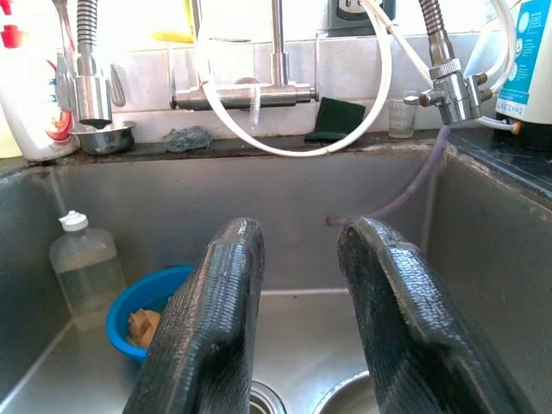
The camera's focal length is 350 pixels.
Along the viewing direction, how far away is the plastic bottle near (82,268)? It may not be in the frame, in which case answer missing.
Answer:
46.1 cm
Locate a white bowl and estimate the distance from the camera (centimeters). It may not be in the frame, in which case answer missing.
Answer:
missing
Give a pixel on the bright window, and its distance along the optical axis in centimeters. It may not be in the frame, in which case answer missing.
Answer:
missing
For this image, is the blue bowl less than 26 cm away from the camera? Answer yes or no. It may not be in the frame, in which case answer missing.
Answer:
No
